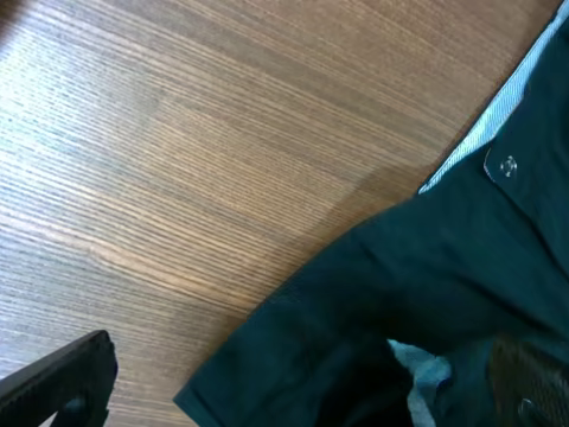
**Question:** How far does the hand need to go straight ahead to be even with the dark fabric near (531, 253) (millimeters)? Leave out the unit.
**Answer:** 176

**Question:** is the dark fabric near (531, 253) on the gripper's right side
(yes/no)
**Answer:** yes

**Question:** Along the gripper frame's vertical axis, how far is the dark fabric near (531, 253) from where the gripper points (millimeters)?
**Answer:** down: 81

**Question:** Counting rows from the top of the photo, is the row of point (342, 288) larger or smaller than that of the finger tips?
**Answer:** smaller

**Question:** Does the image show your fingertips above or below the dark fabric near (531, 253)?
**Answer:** below

